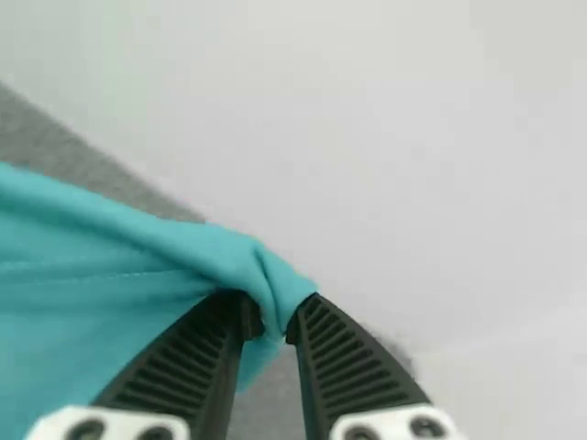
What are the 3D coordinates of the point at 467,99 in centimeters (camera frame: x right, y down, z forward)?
(15.6, -10.4, 37.0)

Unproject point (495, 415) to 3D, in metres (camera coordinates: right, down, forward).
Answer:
(0.262, 0.254, 0.533)

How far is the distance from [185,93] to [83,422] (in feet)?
1.347

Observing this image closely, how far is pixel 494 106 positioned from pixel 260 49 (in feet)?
0.719

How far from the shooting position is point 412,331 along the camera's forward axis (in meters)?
0.600

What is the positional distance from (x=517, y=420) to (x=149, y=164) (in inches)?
21.45

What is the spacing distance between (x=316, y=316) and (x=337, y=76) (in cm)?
32.8

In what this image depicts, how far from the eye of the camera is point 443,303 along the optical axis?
548 millimetres

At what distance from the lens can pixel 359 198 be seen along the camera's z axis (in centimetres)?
46.7

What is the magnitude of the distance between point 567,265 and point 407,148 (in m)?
0.217

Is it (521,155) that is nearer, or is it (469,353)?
(521,155)

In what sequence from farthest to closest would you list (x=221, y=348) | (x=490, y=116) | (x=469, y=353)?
(x=469, y=353) > (x=490, y=116) > (x=221, y=348)

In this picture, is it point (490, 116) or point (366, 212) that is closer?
point (490, 116)

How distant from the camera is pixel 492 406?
0.541 m

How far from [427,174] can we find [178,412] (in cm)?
39.1

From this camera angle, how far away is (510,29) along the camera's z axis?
1.073ft

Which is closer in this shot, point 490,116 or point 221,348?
point 221,348

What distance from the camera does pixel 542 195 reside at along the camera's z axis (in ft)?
1.318

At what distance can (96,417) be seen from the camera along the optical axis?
7.2 centimetres

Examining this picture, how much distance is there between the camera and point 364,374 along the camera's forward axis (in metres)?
0.090

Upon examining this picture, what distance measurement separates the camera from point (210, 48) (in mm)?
408

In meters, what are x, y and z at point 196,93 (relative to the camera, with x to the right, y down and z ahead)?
(-0.098, -0.130, 0.437)

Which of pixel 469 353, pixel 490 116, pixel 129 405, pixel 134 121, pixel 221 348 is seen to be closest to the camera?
pixel 129 405
